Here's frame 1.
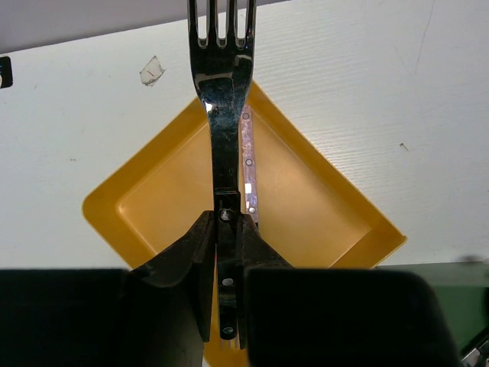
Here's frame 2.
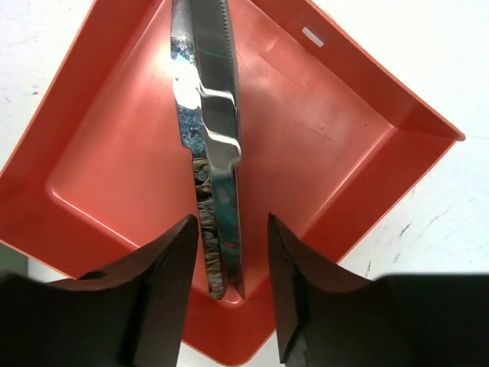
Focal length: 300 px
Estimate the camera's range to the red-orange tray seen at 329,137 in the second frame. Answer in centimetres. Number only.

21.4

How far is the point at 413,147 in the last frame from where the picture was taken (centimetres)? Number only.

18.4

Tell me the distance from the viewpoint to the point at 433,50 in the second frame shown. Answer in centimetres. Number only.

20.2

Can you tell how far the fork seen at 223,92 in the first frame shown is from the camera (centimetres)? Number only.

11.9

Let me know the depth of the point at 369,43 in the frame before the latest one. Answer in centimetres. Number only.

30.1

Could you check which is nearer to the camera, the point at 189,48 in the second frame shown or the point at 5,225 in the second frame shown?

point at 189,48 in the second frame shown

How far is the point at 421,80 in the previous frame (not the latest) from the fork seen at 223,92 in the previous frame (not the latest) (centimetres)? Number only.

26.7

